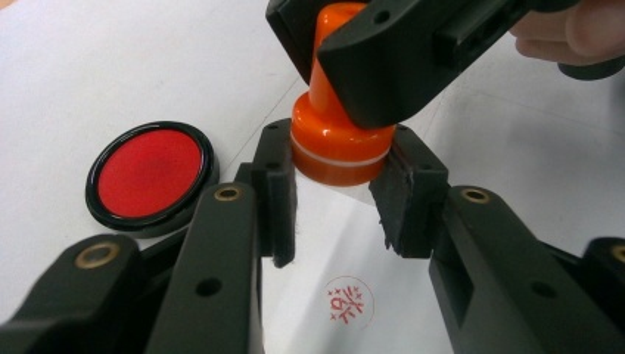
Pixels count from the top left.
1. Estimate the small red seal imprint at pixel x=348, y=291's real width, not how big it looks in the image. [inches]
0.8
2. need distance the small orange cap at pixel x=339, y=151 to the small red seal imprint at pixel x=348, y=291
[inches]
3.3
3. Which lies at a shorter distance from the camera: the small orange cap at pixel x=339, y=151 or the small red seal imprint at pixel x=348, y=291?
small orange cap
